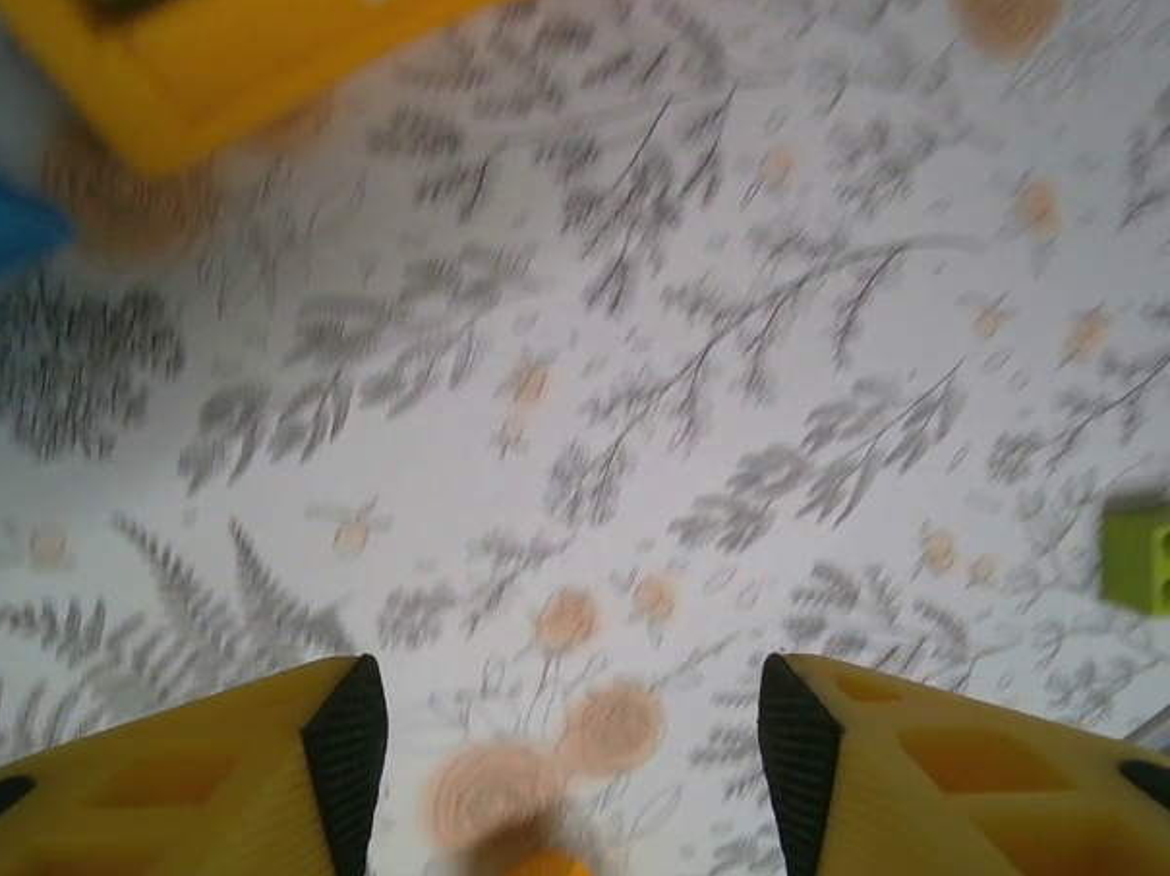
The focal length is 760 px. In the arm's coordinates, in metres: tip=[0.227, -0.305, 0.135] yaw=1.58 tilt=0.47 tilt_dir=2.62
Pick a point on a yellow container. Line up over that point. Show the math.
Yellow container: at (178, 76)
Spot straight below the gripper: (461, 518)
Error right in the picture ≈ -0.059 m
Error up in the picture ≈ 0.101 m
Picture right, in the arm's axes = (cos(yaw), sin(yaw)) = (cos(1.58), sin(1.58)) = (-0.009, 1.000)
Picture up, in the arm's axes = (-sin(yaw), cos(yaw)) = (-1.000, -0.009)
Move = error right × picture right + error up × picture up = -0.059 × (-0.009, 1.000) + 0.101 × (-1.000, -0.009) = (-0.100, -0.060) m
Target = tip + move = (0.227, -0.305) + (-0.100, -0.060) = (0.127, -0.365) m
Distance to move = √((-0.100)² + (-0.060)²) = 0.117 m
Lined up before moving (within 0.02 m)? 0.117 ≥ 0.02, so no
